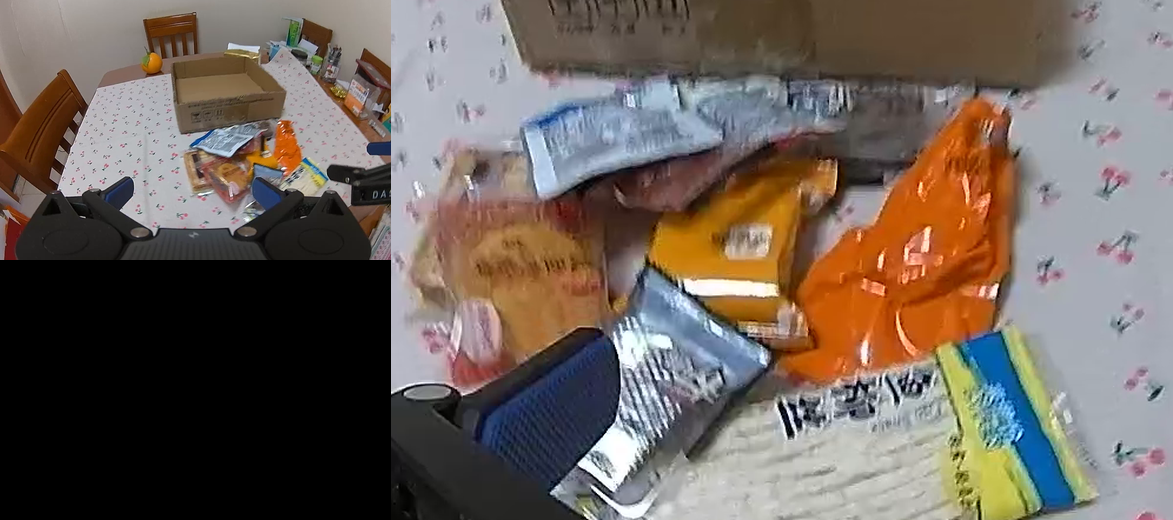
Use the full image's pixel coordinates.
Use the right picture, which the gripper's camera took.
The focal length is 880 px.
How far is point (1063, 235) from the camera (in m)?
0.339
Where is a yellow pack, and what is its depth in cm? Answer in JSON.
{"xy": [735, 240], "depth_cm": 30.4}
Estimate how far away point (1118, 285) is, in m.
0.322
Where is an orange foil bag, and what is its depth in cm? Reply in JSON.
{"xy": [923, 251], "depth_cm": 30.8}
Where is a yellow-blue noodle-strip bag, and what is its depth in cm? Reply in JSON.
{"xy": [888, 452], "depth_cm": 26.3}
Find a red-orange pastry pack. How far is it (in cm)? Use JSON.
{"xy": [523, 264], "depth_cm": 28.4}
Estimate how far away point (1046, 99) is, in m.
0.394
